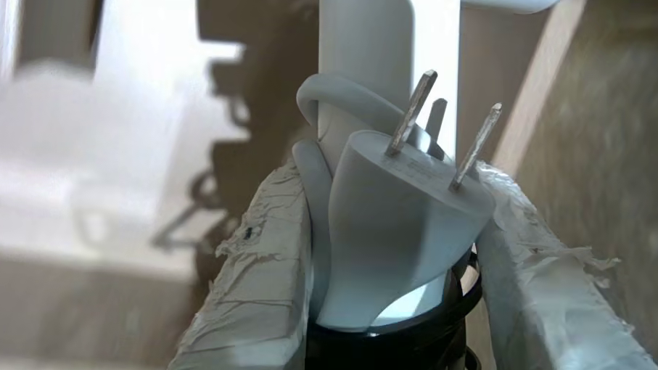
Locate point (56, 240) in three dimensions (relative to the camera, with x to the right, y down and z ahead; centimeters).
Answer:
(-18.7, 3.9, 33.1)

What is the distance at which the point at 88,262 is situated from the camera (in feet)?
1.12

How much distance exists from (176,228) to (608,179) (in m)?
0.30

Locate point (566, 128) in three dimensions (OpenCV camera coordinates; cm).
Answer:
(18.2, -4.3, 35.0)

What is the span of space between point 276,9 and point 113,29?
0.10 meters

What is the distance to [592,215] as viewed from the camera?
0.31 m

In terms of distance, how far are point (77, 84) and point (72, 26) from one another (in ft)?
0.11

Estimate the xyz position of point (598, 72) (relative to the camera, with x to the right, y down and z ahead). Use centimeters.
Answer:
(19.4, -8.1, 32.9)

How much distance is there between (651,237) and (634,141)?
64 mm

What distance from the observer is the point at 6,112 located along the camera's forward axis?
0.30 metres

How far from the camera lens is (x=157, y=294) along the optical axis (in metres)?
0.37

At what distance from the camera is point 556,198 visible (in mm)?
347

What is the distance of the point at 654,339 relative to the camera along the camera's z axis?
257 millimetres

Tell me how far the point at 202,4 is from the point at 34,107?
12.1 cm

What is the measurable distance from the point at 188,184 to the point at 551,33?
12.24 inches

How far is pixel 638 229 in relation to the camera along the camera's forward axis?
27.9cm

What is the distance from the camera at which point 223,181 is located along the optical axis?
343mm

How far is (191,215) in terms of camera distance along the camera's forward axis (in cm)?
34.6
